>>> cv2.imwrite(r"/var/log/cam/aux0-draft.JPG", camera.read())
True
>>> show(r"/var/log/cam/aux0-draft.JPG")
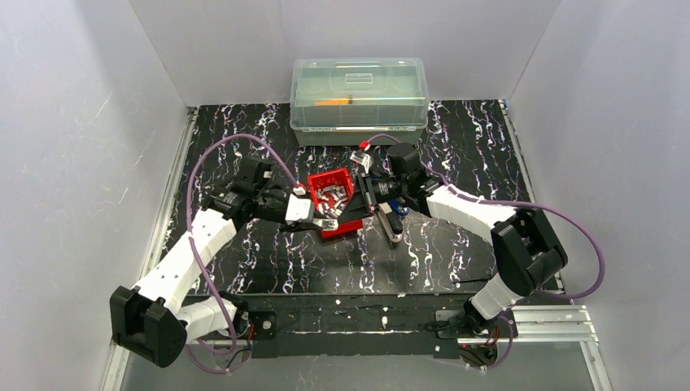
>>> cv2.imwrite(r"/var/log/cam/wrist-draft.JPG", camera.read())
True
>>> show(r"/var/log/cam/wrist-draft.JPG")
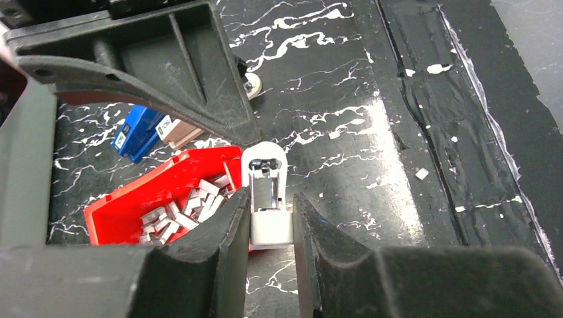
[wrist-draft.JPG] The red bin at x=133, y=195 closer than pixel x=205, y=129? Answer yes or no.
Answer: No.
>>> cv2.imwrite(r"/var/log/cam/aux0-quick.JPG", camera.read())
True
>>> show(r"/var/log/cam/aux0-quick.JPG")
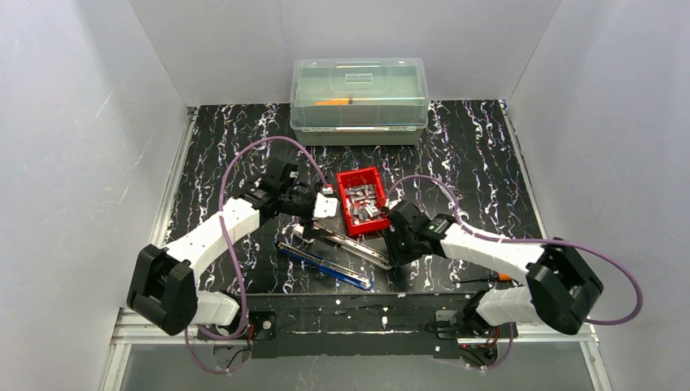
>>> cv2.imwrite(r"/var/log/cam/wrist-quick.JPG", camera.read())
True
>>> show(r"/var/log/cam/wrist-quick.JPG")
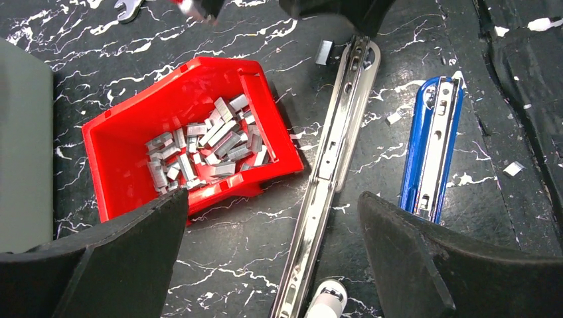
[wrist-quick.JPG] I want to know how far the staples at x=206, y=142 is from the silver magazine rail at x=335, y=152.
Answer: 13.8 cm.
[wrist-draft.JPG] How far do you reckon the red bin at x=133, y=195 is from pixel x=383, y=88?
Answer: 32.2 cm.
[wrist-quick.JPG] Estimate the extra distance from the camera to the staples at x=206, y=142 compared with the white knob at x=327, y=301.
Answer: 8.6 cm.
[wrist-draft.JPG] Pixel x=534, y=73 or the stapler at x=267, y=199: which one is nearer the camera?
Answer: The stapler at x=267, y=199.
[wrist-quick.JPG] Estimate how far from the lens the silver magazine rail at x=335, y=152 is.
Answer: 25.9 cm.
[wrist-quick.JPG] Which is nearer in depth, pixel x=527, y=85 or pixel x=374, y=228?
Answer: Pixel x=374, y=228.
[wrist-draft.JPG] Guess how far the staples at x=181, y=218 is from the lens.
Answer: 36.1 cm.
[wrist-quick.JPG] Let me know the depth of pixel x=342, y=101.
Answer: 27.3 cm.
